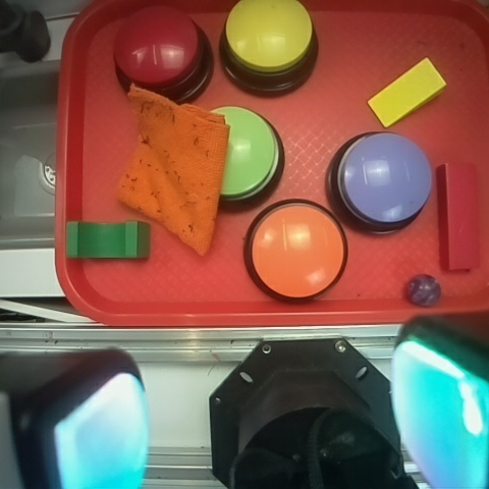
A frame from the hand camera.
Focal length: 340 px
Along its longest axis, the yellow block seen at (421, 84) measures 6.1 cm.
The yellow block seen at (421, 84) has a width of 3.1 cm.
